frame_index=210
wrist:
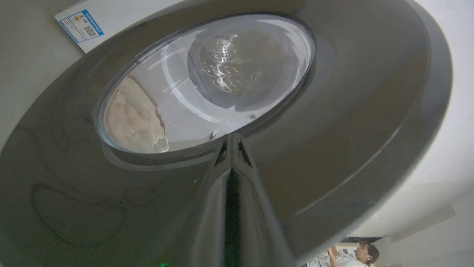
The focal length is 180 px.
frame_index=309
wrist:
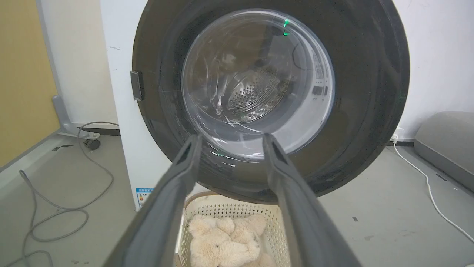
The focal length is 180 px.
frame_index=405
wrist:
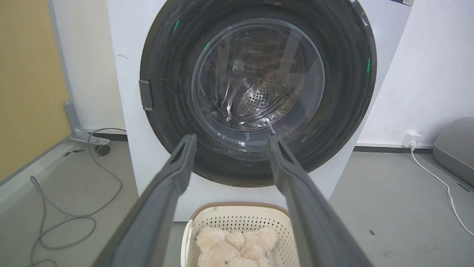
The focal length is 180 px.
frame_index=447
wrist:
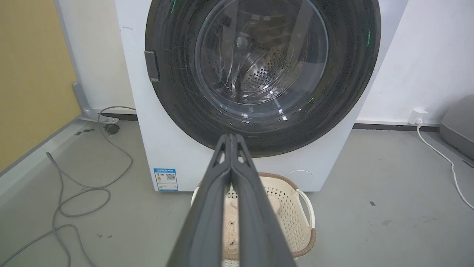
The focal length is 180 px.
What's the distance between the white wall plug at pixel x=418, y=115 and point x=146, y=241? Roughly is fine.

163 cm

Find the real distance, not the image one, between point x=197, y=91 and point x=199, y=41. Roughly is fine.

11 cm

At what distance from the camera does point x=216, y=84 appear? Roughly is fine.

48 cm

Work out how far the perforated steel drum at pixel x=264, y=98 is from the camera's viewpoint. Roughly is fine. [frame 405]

47 cm

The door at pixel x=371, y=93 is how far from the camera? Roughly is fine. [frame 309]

32 cm

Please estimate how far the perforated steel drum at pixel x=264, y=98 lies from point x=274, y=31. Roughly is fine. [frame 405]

16 cm

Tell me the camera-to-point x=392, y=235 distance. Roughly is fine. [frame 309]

66 cm

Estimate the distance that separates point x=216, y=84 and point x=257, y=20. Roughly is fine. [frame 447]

18 cm

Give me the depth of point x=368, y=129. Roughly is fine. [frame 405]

112 cm

